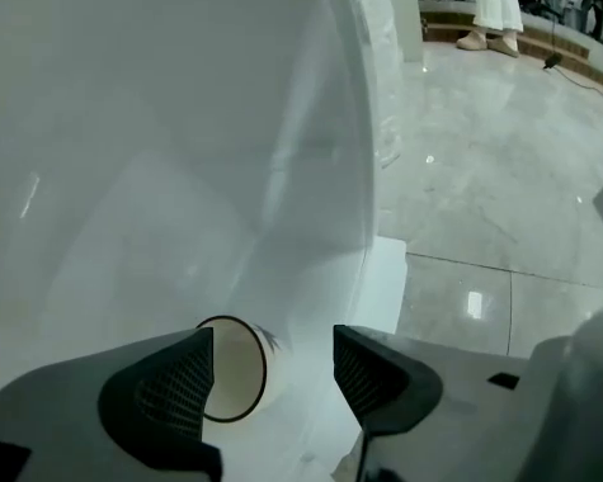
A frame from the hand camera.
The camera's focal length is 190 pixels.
Along the camera's viewing axis, the spot at pixel (380,192) is 37.0 centimetres out.
Along the camera's viewing axis, the spot at pixel (424,204) is 32.7 centimetres out.
Along the camera's viewing axis, the spot at pixel (385,239) is 25.4 centimetres out.
Along the camera's viewing axis, the spot at pixel (385,223) is 33.3 centimetres out.
Along the camera's viewing axis, the spot at pixel (401,179) is 37.0 centimetres out.
Along the camera's viewing axis, the spot at pixel (419,88) is 54.9 centimetres out.
The distance between the lens and the spot at pixel (436,307) is 24.3 centimetres.
A string stretched from the spot at pixel (380,192) to the spot at pixel (385,223) would measure 7.7 centimetres.
